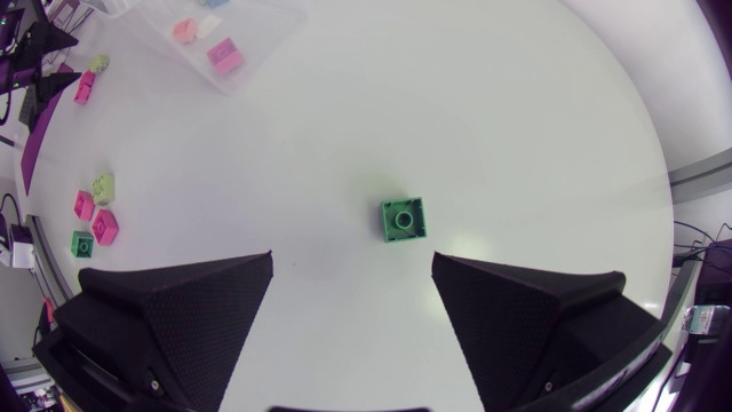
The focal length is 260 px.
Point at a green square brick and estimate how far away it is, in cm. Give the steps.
Location: (403, 211)
Opposite edges: (383, 221), (423, 217)
Apparent size = √((423 - 383)² + (221 - 217)²) = 40 px
Physical size ≈ 3.2 cm
Depth = focal length · physical size / apparent size = 260 · 3.2 / 40 = 20.8 cm
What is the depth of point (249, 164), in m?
0.23
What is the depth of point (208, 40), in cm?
25.3
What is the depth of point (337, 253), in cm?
21.1
